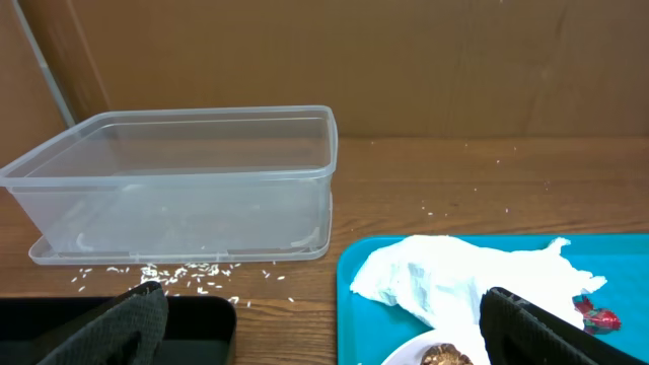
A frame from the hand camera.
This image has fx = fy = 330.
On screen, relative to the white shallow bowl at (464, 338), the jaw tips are higher.
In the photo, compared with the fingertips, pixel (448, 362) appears lower.
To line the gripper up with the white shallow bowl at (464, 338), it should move 0.102 m to the right and 0.135 m down.
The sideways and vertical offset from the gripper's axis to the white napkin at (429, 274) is 0.083 m to the right and 0.110 m down.
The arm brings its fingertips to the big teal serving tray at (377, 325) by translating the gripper 0.043 m to the right, 0.150 m down and 0.119 m forward.
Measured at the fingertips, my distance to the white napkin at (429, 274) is 0.193 m.
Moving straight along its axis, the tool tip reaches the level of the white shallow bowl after 0.095 m.
